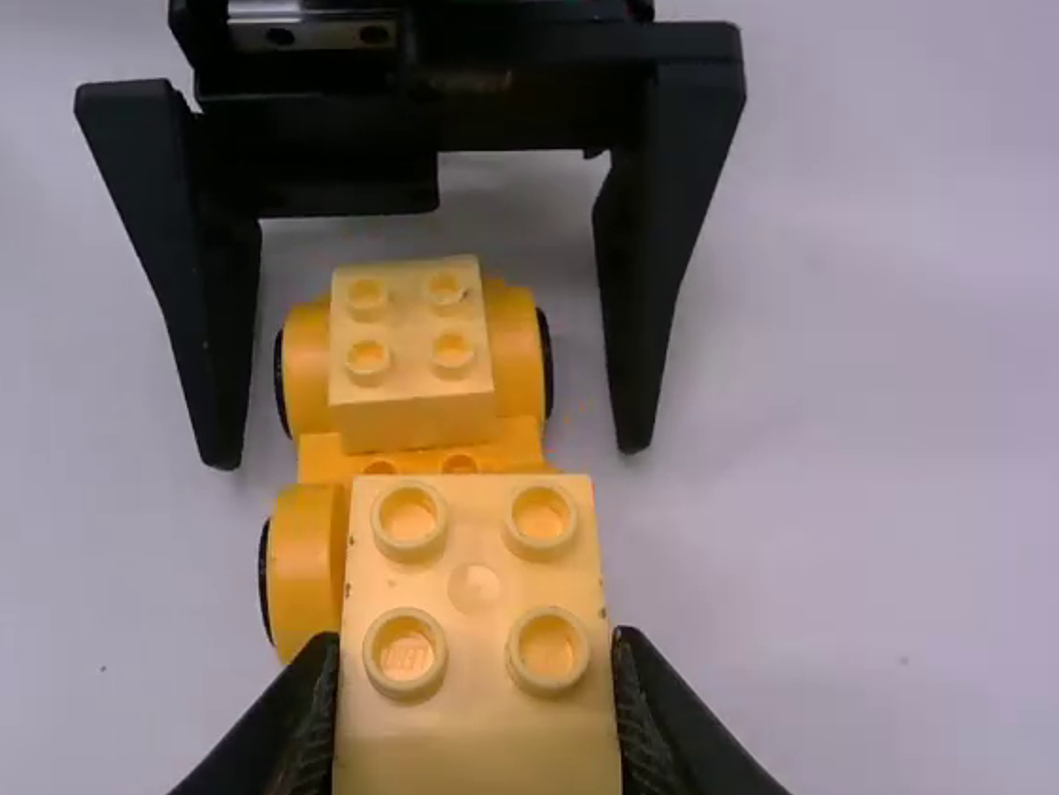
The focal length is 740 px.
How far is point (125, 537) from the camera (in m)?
0.168
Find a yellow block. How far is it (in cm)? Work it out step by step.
Pixel: (476, 724)
Opposite edges: (342, 660), (608, 660)
Span in the image = 608 - 342 = 266 px
True span ~ 3.2 cm
Distance from the camera = focal length * true span / span in the image = 740 * 3.2 / 266 = 8.9 cm
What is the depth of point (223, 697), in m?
0.148
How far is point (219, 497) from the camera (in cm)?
17.4
